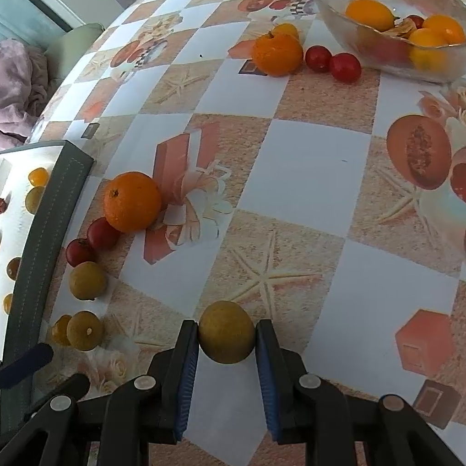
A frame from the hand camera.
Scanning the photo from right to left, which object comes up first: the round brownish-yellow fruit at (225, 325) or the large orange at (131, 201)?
the round brownish-yellow fruit
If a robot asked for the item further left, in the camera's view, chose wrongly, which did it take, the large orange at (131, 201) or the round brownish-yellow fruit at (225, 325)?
the round brownish-yellow fruit
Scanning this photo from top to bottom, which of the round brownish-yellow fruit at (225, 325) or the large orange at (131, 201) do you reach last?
the round brownish-yellow fruit
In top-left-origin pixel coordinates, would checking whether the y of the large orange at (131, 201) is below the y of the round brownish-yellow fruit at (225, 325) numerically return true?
yes
